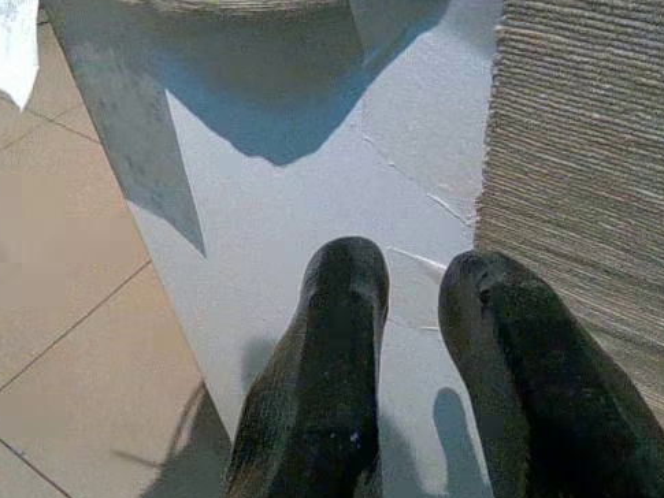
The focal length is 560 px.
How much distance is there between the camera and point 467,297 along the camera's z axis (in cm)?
8.9

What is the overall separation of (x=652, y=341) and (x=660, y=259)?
30 millimetres

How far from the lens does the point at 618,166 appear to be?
0.111m

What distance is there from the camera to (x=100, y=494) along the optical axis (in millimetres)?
734

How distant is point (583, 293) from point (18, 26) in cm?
19.0

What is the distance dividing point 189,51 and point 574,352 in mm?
166

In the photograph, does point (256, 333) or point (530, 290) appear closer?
point (530, 290)

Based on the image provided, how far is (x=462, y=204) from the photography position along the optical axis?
159 mm

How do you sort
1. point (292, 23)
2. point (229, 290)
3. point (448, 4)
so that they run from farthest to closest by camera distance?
point (229, 290) → point (292, 23) → point (448, 4)

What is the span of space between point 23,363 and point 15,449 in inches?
5.34

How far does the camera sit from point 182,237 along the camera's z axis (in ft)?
0.998

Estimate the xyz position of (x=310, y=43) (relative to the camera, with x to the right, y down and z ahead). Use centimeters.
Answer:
(-0.6, -5.7, 15.3)

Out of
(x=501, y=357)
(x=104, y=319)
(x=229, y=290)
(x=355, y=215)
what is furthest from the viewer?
(x=104, y=319)

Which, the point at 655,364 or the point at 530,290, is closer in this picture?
the point at 530,290

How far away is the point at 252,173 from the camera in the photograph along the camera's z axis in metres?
0.218

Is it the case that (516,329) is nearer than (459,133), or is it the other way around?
(516,329)

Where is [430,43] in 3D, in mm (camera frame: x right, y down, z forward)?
(24, -50, 130)

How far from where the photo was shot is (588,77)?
0.335 ft

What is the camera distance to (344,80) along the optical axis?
156 mm

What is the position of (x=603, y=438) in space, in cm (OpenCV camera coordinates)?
(2.9, 2.0, 5.7)

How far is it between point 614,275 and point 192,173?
18.1 cm

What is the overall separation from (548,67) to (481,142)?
0.117 feet

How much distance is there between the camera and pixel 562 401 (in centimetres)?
6.1
